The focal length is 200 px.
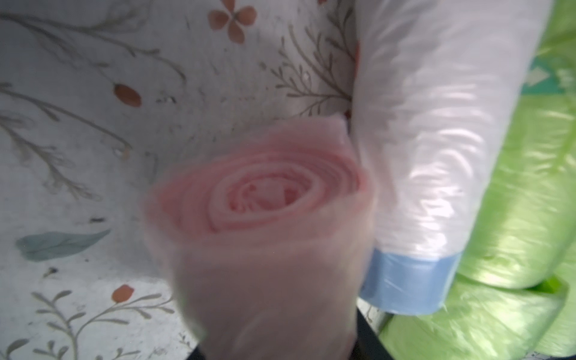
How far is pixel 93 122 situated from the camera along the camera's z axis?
0.067 meters

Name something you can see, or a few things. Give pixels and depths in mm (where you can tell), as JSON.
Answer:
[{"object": "white roll", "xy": [436, 140], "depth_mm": 51}, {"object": "pink roll", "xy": [258, 199]}]

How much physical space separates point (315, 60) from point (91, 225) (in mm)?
106

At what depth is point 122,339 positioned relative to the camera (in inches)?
4.12

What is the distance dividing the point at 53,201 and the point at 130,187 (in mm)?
26

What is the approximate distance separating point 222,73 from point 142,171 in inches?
1.81

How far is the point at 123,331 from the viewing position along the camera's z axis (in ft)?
0.337

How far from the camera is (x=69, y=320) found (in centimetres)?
9.4

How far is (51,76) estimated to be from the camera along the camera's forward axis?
61 mm

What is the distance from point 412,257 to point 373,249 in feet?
0.037

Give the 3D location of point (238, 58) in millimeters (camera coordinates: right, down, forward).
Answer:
(-17, -39, 70)

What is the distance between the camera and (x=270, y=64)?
0.237 feet

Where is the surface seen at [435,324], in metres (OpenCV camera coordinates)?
(0.078, 0.071, 0.106)

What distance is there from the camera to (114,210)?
0.080 m

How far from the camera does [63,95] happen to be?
6.3cm

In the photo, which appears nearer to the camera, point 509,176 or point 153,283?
point 509,176

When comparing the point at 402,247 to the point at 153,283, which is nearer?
the point at 402,247

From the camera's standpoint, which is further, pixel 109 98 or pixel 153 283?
pixel 153 283
